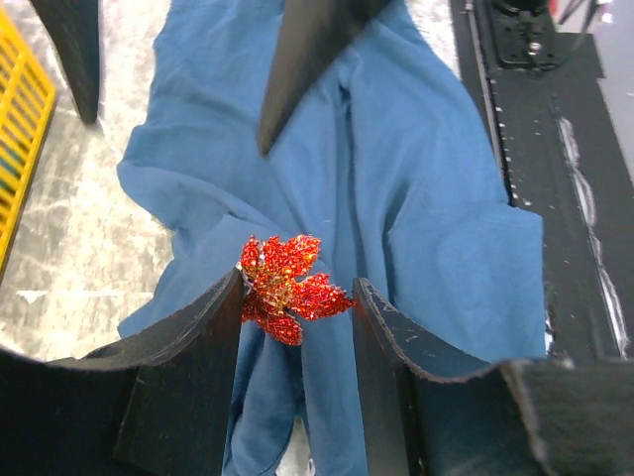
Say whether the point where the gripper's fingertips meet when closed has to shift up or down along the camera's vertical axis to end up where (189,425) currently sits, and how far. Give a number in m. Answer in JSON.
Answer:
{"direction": "down", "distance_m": 0.023}

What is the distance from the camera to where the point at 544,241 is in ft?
1.162

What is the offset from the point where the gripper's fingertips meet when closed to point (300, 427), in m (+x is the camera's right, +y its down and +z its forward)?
(-0.006, 0.129, 0.153)

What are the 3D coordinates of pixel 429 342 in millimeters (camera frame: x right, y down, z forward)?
(25, 23, 87)

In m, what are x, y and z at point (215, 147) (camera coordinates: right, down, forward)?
(-0.103, -0.096, 0.398)

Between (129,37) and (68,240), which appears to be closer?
(68,240)

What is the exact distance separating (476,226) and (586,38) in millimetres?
290

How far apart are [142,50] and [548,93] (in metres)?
0.463

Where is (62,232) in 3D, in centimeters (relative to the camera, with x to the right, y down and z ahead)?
(-24.4, -0.8, 37.1)

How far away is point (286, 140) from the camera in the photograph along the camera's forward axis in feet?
1.296

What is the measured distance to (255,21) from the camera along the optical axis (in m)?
0.457

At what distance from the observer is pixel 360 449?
0.817 ft

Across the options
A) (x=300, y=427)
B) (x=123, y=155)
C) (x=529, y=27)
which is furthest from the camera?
(x=529, y=27)

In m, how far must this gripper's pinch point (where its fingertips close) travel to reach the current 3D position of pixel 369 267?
0.183

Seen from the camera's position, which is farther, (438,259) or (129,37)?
(129,37)

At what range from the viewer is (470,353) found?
0.307 m

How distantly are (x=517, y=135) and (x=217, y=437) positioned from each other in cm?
40.7

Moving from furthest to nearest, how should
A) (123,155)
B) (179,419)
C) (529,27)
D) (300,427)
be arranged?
(529,27) → (123,155) → (300,427) → (179,419)

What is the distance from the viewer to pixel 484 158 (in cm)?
38.6

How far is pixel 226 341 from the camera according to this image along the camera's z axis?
11.5 centimetres

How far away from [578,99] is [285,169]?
32.0cm

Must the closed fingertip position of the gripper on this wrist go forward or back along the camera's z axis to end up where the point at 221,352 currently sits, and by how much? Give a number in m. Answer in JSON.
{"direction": "back", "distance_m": 0.041}

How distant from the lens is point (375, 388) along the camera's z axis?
9.7 centimetres

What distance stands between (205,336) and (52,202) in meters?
0.378

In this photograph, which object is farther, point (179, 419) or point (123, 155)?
point (123, 155)

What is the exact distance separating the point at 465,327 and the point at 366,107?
0.739ft

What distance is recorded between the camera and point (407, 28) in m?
0.434
